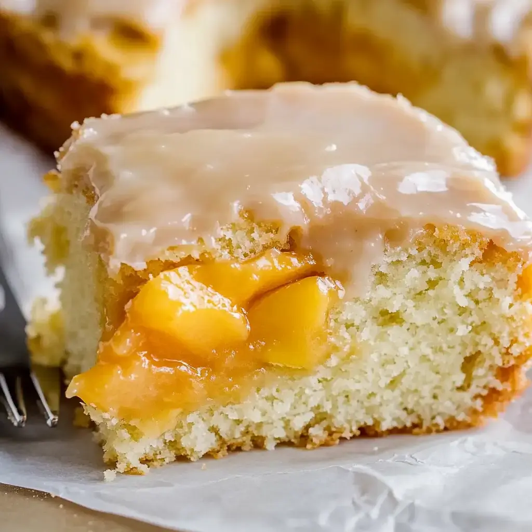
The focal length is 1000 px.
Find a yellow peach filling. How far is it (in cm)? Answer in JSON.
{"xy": [209, 334], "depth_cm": 15.9}
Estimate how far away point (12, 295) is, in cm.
20.6
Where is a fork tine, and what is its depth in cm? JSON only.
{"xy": [47, 391], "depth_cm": 18.5}
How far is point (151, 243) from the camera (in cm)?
15.3
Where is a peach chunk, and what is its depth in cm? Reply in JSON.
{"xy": [254, 274], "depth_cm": 16.0}
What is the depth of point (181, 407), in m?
0.164
